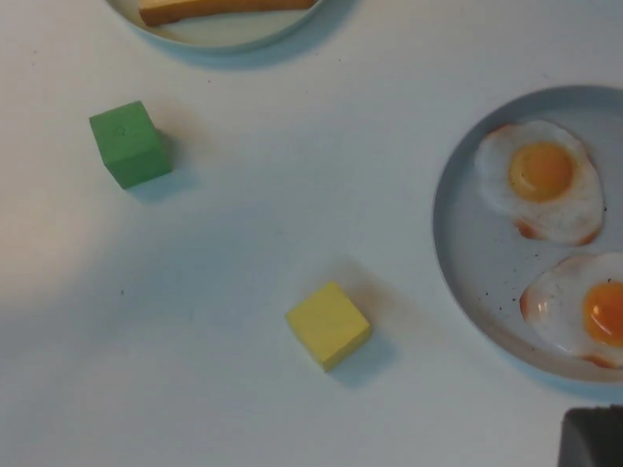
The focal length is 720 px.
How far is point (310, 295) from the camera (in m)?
0.40
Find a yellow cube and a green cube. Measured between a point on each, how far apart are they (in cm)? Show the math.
Yellow cube: pixel (330, 326), depth: about 39.7 cm
Green cube: pixel (134, 156), depth: about 43.2 cm
Offset across the image: about 15.5 cm
Depth offset = 43.2 - 39.7 = 3.5 cm
Straight-line distance = sqrt(offset across the image^2 + depth offset^2) = sqrt(15.5^2 + 3.5^2) = 15.9 cm
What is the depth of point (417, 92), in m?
0.47
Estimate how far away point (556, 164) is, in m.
0.44
